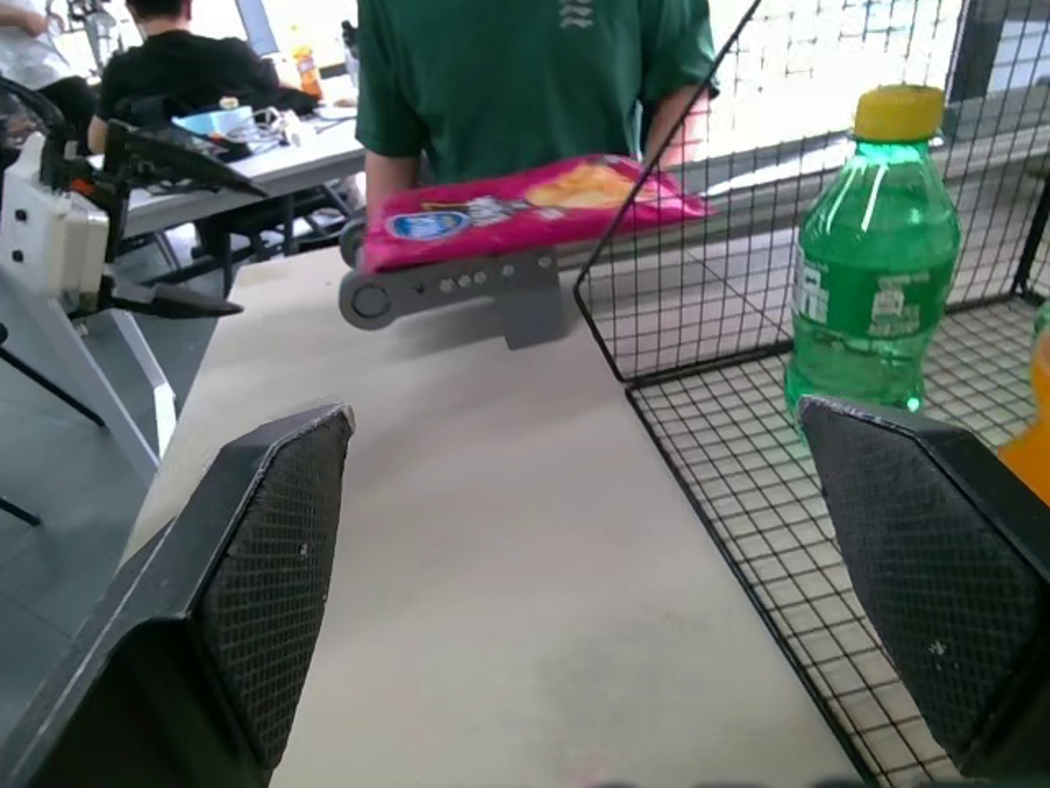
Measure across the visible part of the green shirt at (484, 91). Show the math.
True span ≈ 47.1 cm
Edges: (361, 91), (675, 91)
Span in pixels = 675 - 361 = 314 px
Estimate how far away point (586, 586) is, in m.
0.279
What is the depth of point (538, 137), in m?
0.915
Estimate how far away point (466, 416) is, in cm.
40.3
